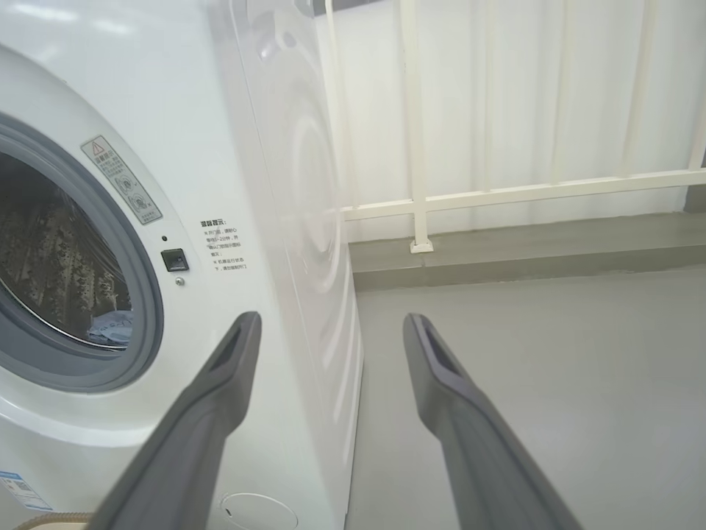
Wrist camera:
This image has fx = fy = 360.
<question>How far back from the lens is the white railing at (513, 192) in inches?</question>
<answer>41.0</answer>
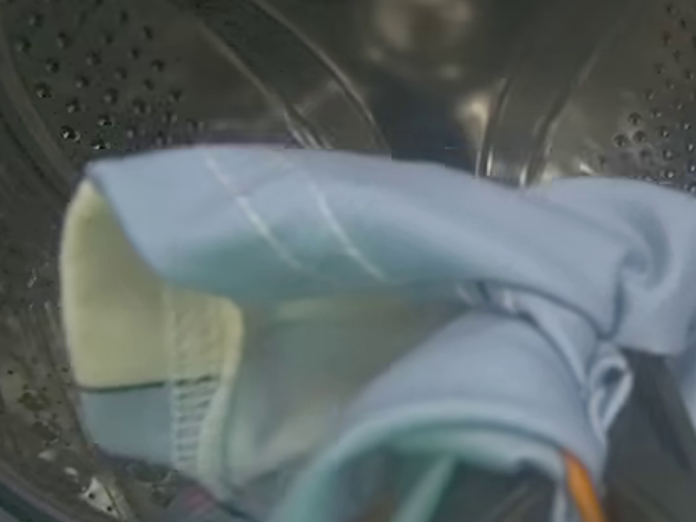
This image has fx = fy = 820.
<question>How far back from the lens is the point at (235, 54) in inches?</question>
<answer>17.7</answer>
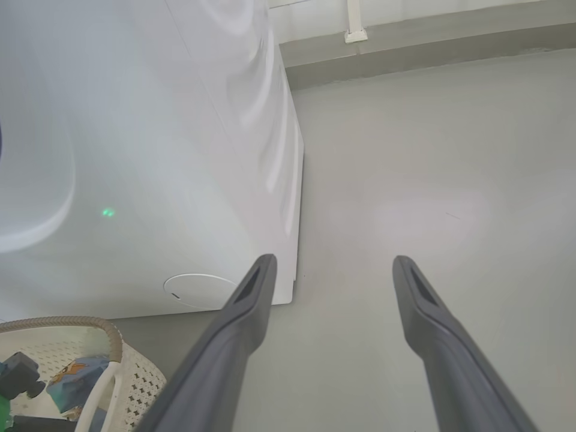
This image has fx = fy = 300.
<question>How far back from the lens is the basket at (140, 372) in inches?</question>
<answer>14.3</answer>
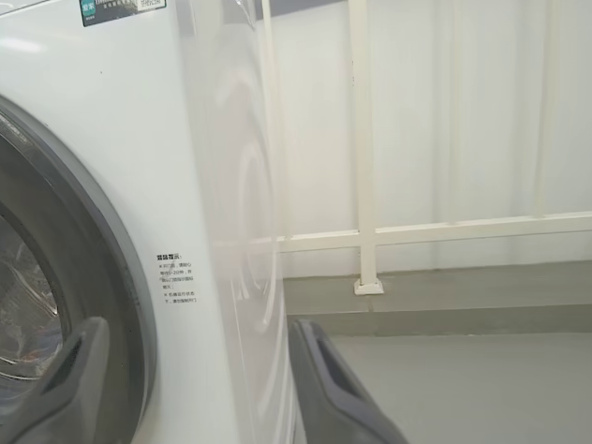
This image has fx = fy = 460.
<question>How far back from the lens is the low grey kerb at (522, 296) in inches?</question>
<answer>46.1</answer>
